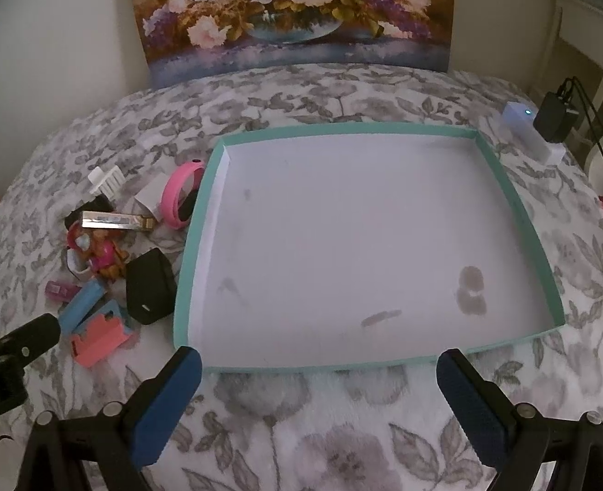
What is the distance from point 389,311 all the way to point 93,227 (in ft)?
0.86

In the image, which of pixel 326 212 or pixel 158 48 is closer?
pixel 326 212

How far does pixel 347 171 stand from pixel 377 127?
0.199 feet

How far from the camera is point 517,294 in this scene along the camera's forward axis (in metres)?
0.18

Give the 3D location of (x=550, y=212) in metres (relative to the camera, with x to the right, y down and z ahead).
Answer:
(0.280, -0.044, 0.227)

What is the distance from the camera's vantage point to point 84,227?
0.20m

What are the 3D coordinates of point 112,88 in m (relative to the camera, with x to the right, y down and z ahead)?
(-0.487, -0.410, 0.522)

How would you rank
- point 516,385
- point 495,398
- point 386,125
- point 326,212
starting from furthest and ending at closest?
1. point 386,125
2. point 326,212
3. point 516,385
4. point 495,398

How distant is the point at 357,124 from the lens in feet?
0.89

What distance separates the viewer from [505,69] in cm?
41.4

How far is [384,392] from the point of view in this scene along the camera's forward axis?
0.17 meters

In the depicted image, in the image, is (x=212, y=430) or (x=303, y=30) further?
(x=303, y=30)

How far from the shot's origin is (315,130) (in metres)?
0.28

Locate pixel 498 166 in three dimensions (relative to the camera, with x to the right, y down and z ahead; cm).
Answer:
(19.9, -8.5, 23.2)

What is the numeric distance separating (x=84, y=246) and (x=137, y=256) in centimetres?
5.9

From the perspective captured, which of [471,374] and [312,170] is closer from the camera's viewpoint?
[471,374]

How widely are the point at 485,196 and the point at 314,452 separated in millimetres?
275

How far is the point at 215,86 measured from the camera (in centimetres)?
43.1

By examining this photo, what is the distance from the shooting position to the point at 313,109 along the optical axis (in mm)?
344

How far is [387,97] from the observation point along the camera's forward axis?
353mm

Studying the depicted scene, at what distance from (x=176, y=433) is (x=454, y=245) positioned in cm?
26.8

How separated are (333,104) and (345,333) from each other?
0.981 ft

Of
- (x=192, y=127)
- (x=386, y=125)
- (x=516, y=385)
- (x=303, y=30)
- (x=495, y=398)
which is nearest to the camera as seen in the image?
(x=495, y=398)
